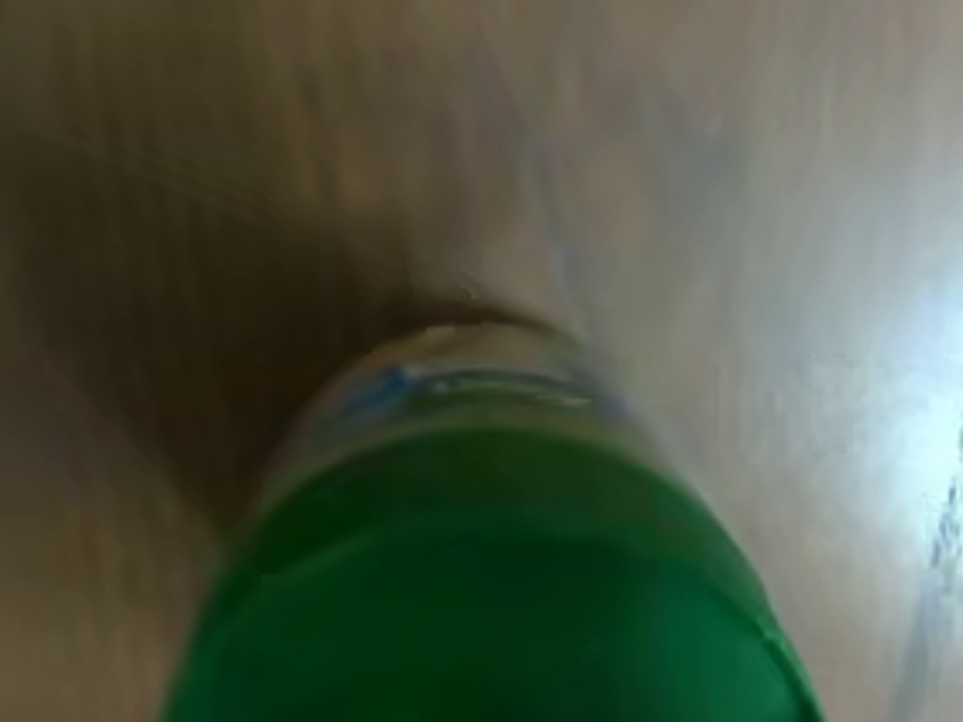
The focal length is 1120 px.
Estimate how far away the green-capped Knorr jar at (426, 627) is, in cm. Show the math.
Physical size ≈ 5.2 cm
Opposite edges: (197, 627), (778, 627)
Size in the image = 778 − 197 = 581 px
Distance from the camera = focal length × physical size / size in the image = 1120 × 5.2 / 581 = 10.0 cm
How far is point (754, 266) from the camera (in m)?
0.18
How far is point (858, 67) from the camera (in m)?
0.17
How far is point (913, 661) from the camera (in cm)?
18.9
